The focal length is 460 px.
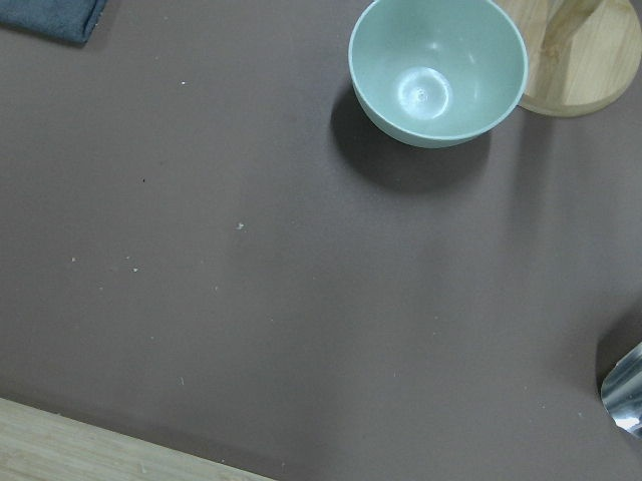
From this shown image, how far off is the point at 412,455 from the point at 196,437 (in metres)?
0.157

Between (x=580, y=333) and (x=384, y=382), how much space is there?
0.154 m

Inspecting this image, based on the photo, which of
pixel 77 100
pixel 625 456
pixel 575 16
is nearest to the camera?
pixel 625 456

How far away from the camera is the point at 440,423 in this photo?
0.338 m

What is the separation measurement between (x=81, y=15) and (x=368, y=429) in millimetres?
413

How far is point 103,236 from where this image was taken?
0.366 m

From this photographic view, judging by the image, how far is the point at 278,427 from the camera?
33.7 cm

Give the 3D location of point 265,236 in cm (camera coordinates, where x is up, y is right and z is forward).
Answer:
(0.2, -4.5, 36.7)

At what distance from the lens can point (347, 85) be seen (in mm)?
397

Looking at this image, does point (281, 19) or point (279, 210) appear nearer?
point (279, 210)

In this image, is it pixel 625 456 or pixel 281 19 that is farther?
pixel 281 19

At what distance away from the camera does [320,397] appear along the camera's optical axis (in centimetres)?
34.1

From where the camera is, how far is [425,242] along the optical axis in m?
0.367

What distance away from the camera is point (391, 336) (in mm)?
351

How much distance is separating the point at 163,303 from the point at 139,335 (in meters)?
0.029

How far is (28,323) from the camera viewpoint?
35.2cm

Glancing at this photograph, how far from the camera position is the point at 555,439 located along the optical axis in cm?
33.6

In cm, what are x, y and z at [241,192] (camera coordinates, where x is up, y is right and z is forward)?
(3.7, -6.5, 37.5)

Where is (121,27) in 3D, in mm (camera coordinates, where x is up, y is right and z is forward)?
(186, -176, 407)

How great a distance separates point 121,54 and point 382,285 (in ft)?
0.977

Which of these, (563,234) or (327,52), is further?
(327,52)

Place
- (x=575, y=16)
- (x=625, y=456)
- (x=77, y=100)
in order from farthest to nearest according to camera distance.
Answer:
1. (x=77, y=100)
2. (x=575, y=16)
3. (x=625, y=456)

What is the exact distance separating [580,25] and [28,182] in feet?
1.519
